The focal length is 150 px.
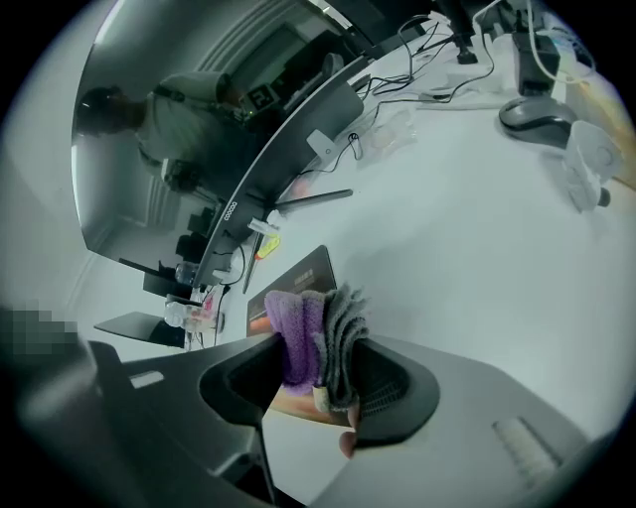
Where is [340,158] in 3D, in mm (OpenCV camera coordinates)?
(40, -180, 243)

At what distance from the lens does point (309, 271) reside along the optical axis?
0.653ft

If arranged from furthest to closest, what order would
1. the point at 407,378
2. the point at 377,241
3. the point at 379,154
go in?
1. the point at 379,154
2. the point at 377,241
3. the point at 407,378

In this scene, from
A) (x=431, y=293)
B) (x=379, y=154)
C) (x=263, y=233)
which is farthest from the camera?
(x=263, y=233)

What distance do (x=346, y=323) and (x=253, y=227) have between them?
26.6 centimetres

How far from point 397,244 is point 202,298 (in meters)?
1.019

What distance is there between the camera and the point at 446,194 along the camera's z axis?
0.107 m

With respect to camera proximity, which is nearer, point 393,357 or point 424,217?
point 393,357

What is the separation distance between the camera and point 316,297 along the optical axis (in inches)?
3.95

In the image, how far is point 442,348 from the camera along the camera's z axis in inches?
3.10

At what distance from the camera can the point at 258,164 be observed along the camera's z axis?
0.632 ft

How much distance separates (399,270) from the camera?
12.2cm

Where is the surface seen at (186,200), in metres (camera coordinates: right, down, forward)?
(-2.714, -1.164, 2.411)

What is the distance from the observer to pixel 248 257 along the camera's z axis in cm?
37.5

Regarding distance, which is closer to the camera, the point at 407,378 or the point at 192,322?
the point at 407,378

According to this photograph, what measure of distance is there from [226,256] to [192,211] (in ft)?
11.053

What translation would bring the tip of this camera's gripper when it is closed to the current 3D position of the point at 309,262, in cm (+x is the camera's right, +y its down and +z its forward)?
(-0.5, -4.6, 9.9)

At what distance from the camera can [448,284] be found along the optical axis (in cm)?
9.1

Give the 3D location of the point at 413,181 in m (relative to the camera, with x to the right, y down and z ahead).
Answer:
(0.102, -0.081, 0.134)

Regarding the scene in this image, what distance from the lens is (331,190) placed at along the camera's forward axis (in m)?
0.229

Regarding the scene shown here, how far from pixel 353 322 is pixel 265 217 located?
0.296m

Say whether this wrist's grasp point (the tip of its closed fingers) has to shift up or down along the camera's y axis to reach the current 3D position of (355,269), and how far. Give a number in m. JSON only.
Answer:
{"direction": "up", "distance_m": 0.040}

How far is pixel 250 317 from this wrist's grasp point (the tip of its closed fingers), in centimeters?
22.5

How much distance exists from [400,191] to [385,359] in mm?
156

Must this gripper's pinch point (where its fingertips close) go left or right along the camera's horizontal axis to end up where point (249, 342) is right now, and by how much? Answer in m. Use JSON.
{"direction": "left", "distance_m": 0.033}

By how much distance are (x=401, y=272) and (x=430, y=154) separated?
140 millimetres

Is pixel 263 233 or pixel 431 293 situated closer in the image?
pixel 431 293
